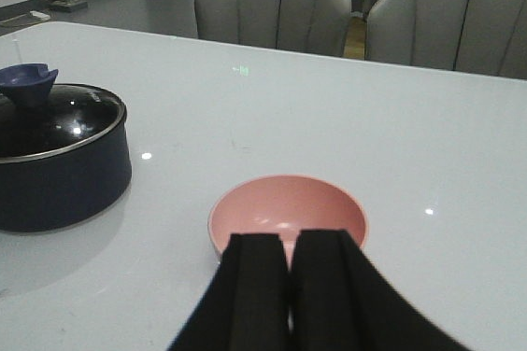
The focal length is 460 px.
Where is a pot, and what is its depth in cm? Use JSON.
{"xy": [55, 156], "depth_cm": 41.5}
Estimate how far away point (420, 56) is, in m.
1.256
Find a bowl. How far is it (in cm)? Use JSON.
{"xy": [282, 204], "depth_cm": 44.2}
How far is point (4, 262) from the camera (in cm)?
41.8
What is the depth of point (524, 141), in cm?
63.2
